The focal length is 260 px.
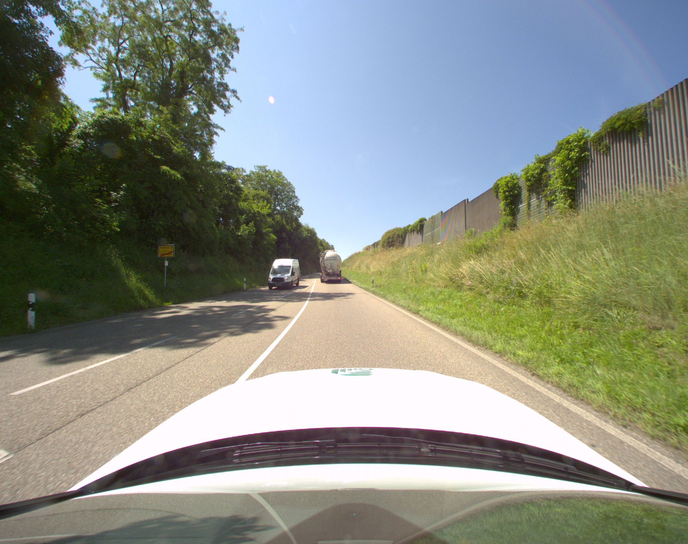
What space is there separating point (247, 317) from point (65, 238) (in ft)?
30.5

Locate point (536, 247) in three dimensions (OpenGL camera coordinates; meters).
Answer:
(6.39, 0.78, -8.77)

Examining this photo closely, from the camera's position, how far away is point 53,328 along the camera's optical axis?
26.3ft

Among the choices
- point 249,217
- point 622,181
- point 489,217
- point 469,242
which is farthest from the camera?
point 249,217

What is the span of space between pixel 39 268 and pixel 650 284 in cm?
1711

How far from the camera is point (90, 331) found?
759 centimetres

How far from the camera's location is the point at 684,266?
4644mm

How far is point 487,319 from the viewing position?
6965 mm

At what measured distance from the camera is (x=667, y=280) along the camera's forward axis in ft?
15.0

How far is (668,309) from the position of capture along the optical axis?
13.9 ft

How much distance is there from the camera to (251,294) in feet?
60.9

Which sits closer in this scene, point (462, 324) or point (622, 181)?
point (462, 324)

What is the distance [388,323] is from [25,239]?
14.6 metres

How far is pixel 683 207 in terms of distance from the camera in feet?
18.8

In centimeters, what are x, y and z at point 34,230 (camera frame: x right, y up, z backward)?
(-1301, 162, -1066)

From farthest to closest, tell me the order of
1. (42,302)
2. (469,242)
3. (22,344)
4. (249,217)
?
(249,217) > (469,242) > (42,302) > (22,344)

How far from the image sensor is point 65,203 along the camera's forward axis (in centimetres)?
1123

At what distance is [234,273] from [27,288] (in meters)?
15.4

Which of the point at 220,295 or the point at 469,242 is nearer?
the point at 469,242

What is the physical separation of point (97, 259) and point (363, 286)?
16.9 metres

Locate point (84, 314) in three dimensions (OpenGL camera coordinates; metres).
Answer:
(-9.54, -1.56, -9.28)

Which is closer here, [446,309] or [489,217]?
[446,309]

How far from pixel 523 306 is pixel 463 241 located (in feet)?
33.3
